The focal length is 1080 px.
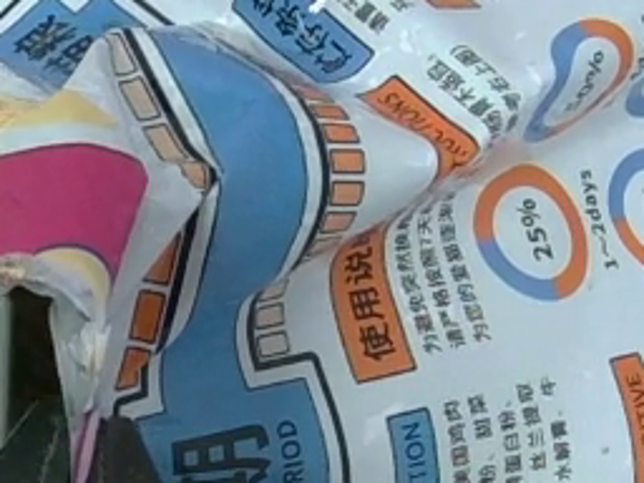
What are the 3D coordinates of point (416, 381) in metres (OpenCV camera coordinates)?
(0.013, 0.020, 0.159)

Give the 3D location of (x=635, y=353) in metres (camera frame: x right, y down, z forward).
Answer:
(0.046, 0.017, 0.171)

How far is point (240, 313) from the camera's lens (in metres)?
0.151

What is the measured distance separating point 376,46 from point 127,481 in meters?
0.074

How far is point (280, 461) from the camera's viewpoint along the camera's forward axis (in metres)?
0.153

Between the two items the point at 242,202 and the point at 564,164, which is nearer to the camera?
the point at 242,202

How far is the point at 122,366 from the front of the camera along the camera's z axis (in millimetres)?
141

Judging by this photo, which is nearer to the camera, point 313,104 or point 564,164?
point 313,104

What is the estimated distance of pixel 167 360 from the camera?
0.484 feet

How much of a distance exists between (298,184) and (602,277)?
0.173ft

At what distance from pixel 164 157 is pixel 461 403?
0.058 meters

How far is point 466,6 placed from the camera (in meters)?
0.162

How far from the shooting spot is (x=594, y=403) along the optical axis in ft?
0.552

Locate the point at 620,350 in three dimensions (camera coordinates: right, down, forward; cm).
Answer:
(4.3, 1.7, 17.1)

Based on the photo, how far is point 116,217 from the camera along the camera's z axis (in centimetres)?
12.9

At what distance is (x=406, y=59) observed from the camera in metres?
0.155

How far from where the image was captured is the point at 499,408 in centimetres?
16.3

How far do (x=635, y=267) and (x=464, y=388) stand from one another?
0.033 meters

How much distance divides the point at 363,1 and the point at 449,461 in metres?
0.067

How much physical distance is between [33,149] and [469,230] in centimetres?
6.5
